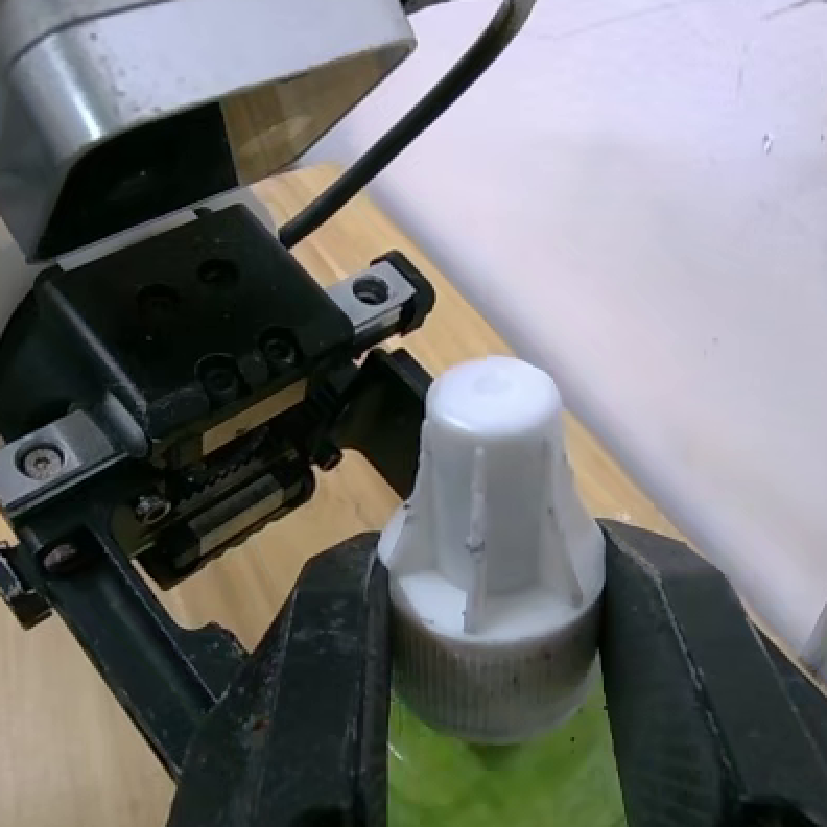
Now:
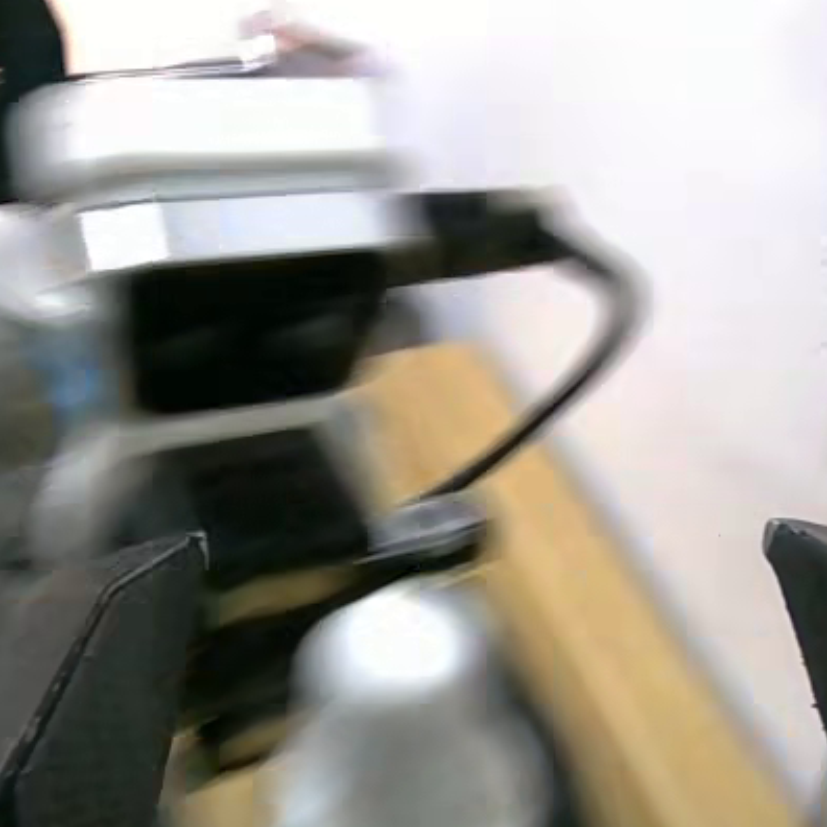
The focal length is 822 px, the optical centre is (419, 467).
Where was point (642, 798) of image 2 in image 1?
hidden
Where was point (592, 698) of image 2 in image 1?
hidden
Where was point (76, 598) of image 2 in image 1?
on the gripper
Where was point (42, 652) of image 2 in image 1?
on the gripper
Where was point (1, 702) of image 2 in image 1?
on the gripper
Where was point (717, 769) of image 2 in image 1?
hidden
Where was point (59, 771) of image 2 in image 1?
on the gripper
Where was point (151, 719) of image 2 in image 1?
on the gripper
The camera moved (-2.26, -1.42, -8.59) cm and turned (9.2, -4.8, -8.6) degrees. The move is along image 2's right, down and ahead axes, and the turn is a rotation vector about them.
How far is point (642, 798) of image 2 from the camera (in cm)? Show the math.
Match in image 1: hidden, so can't triangulate
Depth ~ 35.4 cm
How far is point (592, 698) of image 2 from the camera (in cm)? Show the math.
Match in image 1: hidden, so can't triangulate
Depth ~ 39.6 cm
